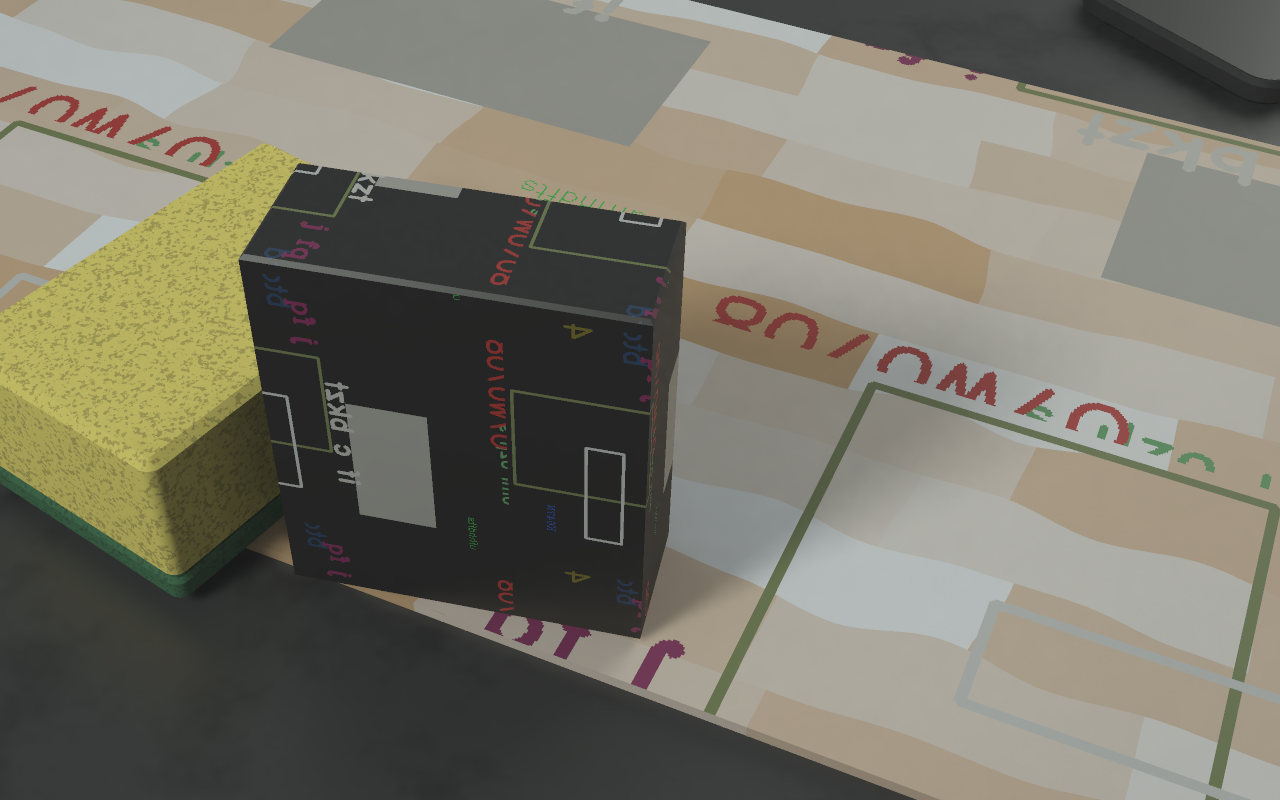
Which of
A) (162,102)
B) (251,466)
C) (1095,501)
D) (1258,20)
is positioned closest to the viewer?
(251,466)

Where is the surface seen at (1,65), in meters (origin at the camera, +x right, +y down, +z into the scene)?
(-0.185, -0.097, 0.482)

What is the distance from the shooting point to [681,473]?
37.0 centimetres

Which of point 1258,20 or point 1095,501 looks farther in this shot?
point 1258,20

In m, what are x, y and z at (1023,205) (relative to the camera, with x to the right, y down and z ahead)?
(0.103, -0.052, 0.446)

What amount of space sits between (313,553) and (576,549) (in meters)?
0.057

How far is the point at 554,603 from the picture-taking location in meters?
0.334

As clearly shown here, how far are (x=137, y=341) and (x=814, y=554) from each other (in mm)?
147

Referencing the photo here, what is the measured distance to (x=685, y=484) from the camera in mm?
368

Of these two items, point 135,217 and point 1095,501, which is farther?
point 135,217

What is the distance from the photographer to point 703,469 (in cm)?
37.2

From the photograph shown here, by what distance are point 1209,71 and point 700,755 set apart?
28.8 cm

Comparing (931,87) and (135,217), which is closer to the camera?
(135,217)

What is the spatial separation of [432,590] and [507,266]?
3.29 inches

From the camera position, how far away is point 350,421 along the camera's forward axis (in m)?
0.310

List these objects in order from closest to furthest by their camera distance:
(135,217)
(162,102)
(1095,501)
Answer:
(1095,501), (135,217), (162,102)

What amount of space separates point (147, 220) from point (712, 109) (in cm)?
17.4

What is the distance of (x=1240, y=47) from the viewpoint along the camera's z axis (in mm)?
497

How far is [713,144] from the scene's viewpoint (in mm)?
463

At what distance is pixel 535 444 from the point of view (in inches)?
11.94

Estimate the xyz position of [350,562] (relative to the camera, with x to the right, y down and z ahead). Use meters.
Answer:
(-0.059, 0.033, 0.339)

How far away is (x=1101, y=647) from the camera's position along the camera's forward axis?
338mm
